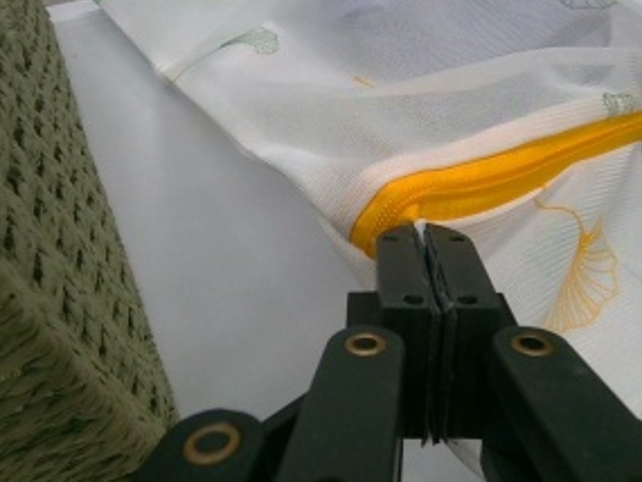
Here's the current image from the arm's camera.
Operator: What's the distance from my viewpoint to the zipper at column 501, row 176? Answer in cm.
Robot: Approximately 15 centimeters
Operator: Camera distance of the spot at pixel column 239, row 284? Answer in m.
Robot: Approximately 0.20 meters
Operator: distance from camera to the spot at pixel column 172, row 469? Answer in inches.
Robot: Approximately 2 inches
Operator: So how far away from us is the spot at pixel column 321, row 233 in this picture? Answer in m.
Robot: Approximately 0.21 meters
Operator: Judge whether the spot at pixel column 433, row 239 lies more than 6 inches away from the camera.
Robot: No
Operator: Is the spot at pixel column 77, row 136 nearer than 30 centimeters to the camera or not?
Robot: Yes
